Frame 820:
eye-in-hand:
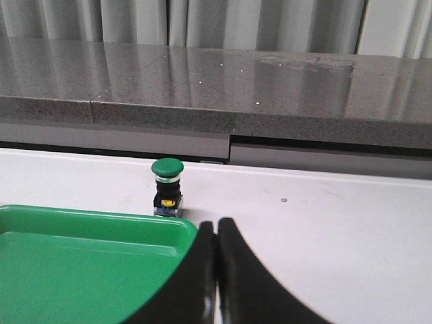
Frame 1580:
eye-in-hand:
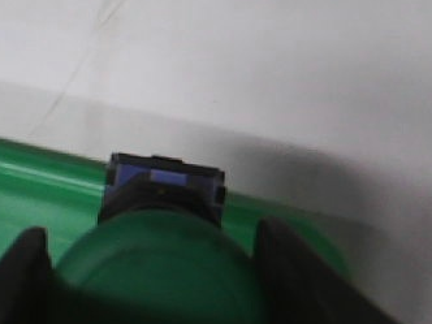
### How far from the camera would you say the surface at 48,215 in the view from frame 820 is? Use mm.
386 millimetres.

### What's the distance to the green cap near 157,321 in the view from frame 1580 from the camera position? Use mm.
96 millimetres.

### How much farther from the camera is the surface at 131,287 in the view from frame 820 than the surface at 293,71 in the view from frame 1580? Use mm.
58 millimetres.

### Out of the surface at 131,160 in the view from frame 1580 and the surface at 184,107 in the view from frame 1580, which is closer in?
The surface at 131,160 in the view from frame 1580.

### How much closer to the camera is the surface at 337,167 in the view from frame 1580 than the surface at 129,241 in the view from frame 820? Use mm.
112 millimetres.

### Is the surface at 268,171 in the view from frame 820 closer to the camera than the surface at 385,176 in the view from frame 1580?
No.

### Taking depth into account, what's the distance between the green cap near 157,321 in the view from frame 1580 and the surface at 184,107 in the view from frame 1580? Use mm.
176 millimetres.

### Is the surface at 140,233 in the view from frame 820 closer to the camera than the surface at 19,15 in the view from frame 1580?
No.

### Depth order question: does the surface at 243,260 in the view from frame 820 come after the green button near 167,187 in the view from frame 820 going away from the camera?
No.

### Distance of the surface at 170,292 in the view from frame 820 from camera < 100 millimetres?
Yes.

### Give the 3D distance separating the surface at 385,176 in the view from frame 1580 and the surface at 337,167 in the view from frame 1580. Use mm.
19 millimetres.

